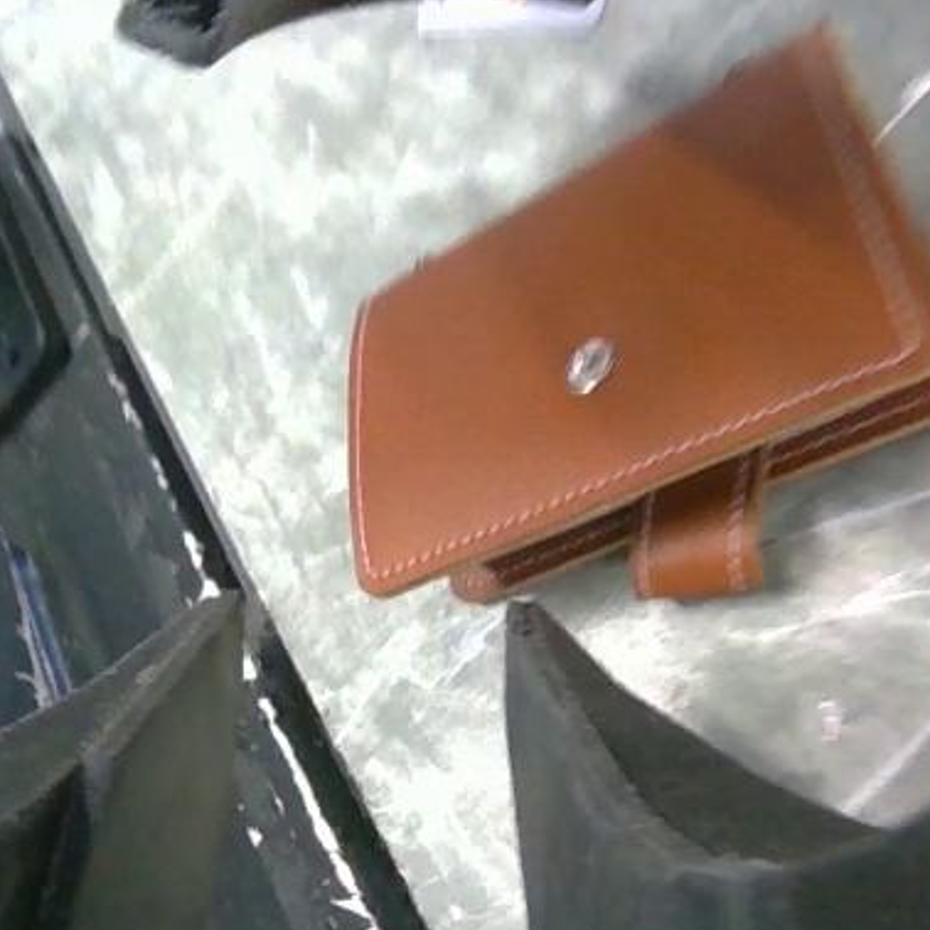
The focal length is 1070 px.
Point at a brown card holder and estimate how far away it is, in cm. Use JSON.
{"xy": [682, 333], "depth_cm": 16.9}
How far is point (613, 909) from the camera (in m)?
0.073
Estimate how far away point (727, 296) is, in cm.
16.6
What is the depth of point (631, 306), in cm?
17.7
